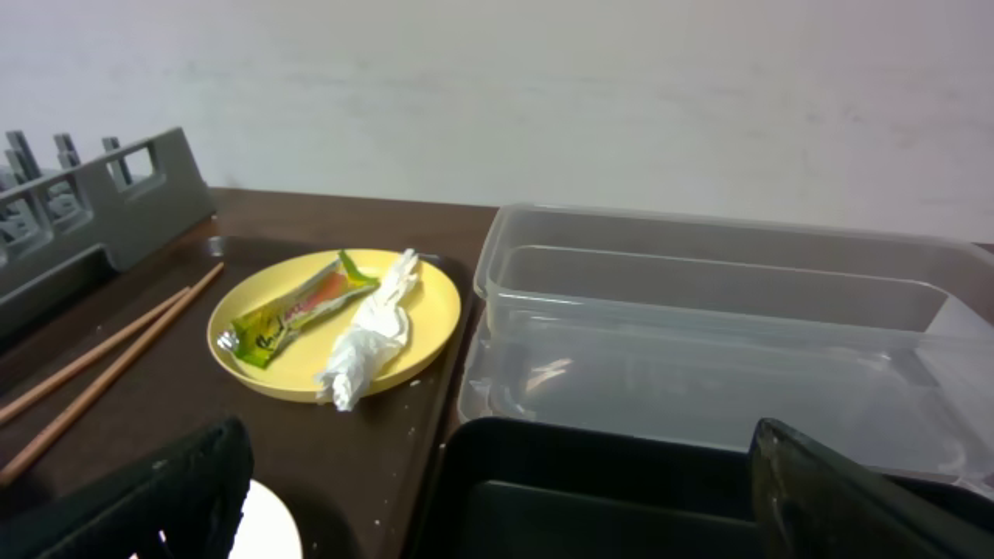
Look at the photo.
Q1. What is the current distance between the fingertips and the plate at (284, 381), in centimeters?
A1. 28.4 cm.

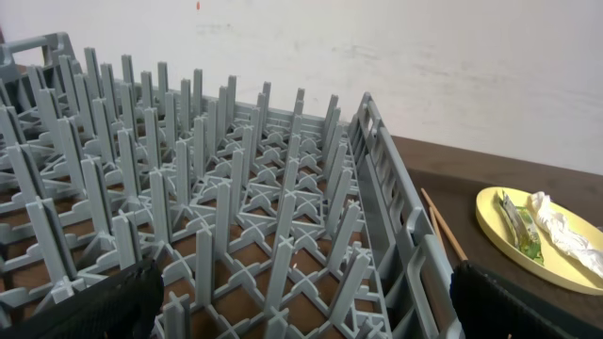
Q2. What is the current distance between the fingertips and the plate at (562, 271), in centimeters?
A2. 41.7 cm.

